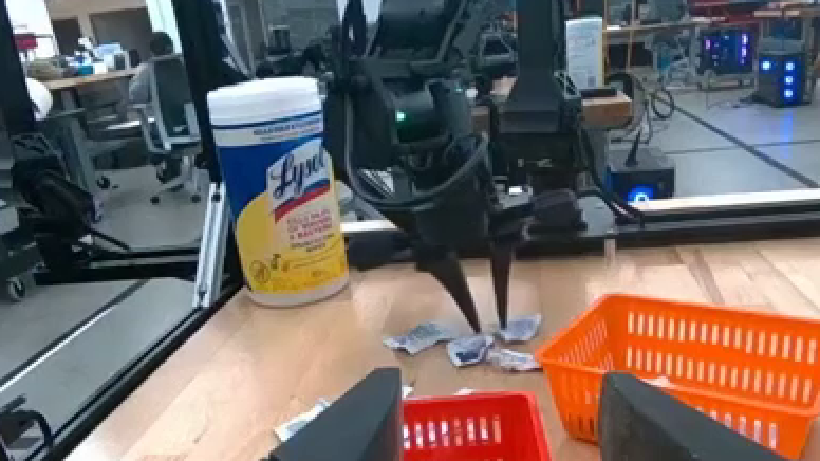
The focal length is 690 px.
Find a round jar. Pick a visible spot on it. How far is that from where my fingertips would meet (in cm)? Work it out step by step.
Where the fingertips would meet: at (500, 421), depth ≈ 10.9 cm
Round jar: at (275, 185), depth ≈ 69.1 cm
Forward = object depth - fingertip depth = 69.1 - 10.9 = 58.2 cm
Right of the fingertips ≈ -17.0 cm
Down from the fingertips ≈ -13.9 cm
Distance = √(forward² + right² + down²) = √(58.2² + (-17.0)² + (-13.9)²) = 62.2 cm
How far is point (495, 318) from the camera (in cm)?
66.2
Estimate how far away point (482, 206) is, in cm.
51.3
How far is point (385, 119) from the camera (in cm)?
47.4
